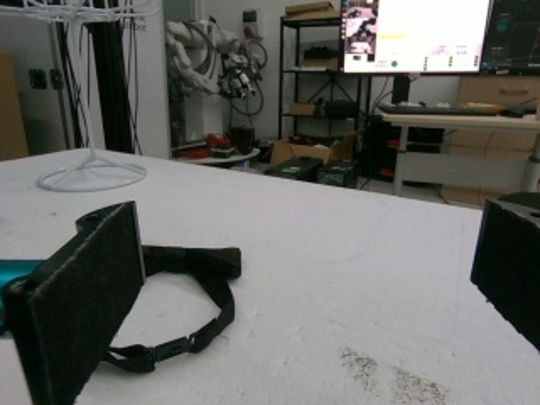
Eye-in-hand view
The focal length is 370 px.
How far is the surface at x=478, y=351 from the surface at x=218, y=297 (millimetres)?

144

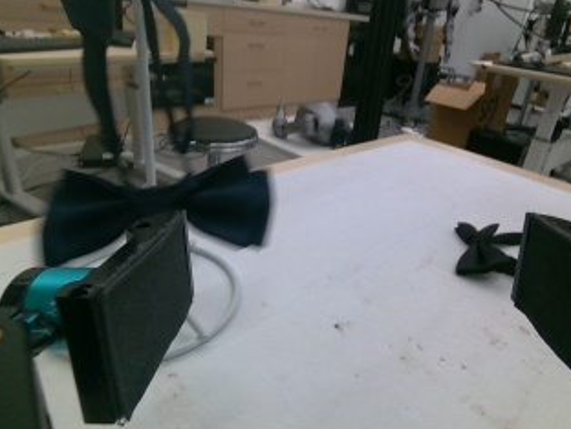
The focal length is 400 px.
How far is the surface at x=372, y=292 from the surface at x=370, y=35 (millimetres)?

1358

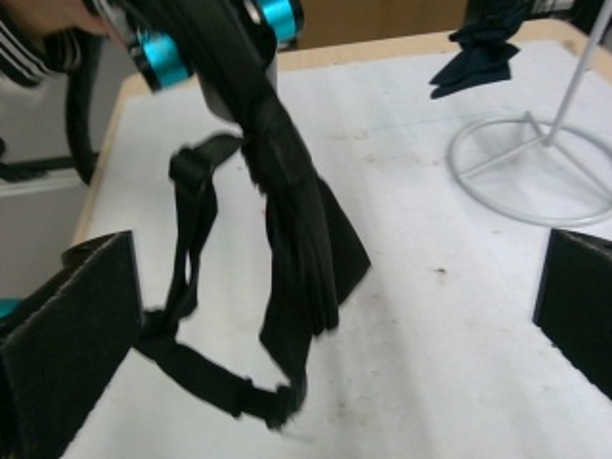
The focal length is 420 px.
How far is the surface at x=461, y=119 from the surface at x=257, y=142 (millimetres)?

341

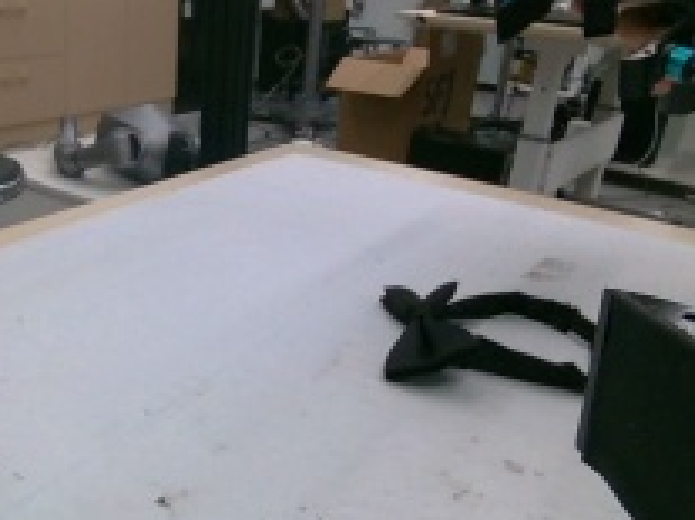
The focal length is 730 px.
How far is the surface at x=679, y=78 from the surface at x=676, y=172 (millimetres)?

3193

